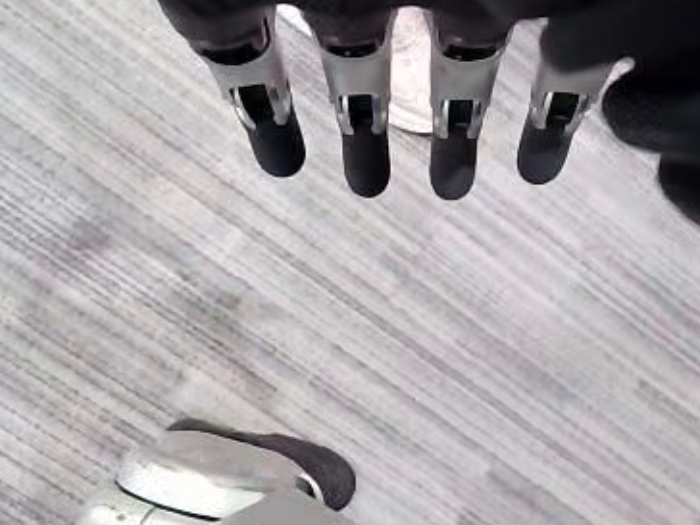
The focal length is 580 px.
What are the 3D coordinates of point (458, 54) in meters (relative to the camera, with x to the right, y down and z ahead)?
(0.025, -0.046, 0.135)

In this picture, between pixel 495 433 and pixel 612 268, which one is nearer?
pixel 495 433

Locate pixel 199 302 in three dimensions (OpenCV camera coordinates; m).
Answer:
(-0.140, 0.040, 0.577)

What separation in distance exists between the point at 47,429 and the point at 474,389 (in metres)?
0.392

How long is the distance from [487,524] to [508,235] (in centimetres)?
30.9

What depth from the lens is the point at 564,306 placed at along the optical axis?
0.625 metres

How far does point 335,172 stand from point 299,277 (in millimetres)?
120

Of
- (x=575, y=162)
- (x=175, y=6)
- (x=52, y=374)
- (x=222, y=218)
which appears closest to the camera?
(x=175, y=6)

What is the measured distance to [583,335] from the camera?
0.619 meters

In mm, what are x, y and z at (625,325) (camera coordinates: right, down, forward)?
(316, 72, 629)

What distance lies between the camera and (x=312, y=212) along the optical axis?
0.615 m

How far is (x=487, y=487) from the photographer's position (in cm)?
56.3

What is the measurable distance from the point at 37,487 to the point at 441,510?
35.9 cm

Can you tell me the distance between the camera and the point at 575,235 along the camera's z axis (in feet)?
2.137

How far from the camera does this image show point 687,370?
62.4 centimetres

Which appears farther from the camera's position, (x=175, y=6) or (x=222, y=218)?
(x=222, y=218)

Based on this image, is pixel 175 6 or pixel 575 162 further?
pixel 575 162

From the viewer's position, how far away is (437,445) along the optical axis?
56.8 cm

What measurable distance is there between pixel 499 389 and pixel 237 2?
1.814 ft

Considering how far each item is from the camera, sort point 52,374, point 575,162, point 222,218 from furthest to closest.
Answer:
point 575,162 → point 222,218 → point 52,374

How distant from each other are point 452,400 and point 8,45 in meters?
0.538

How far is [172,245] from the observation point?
58.7 centimetres

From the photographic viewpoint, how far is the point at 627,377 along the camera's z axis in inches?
24.11
